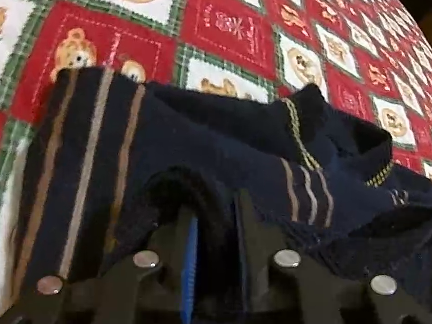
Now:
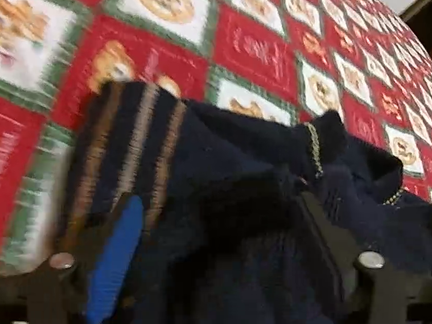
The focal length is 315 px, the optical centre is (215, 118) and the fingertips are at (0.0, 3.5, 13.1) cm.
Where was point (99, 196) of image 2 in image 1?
[57, 190]
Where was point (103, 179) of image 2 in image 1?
[61, 172]
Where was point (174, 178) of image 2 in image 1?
[134, 166]
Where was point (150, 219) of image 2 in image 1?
[114, 210]
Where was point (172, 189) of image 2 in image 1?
[132, 176]
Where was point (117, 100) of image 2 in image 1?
[73, 89]
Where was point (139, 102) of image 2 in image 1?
[97, 90]
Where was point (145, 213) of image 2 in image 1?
[108, 204]
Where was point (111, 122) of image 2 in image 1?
[67, 113]
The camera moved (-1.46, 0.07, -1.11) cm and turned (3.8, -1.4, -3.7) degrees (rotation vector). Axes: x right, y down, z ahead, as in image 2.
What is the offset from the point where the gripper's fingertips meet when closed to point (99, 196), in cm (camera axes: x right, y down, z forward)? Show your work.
In image 1: (57, 190)
Lens distortion: too large to triangulate
Estimated depth ≈ 13.2 cm
Right of the camera ≈ -5.2 cm
Down from the camera ≈ 3.5 cm
From the fingertips = (right, down, depth) - fingertips = (-5.2, 3.5, 13.2) - (0.0, 3.5, 13.1) = (-5.2, 0.0, 0.1) cm
Between the fingers? no
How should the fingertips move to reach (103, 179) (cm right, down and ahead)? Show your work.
In image 1: (61, 172)
Lens distortion: too large to triangulate
Estimated depth ≈ 13.7 cm
Right of the camera ≈ -5.2 cm
Down from the camera ≈ 2.8 cm
From the fingertips = (right, down, depth) - fingertips = (-5.2, 2.8, 13.7) - (0.0, 3.5, 13.1) = (-5.2, -0.7, 0.6) cm
Between the fingers? no
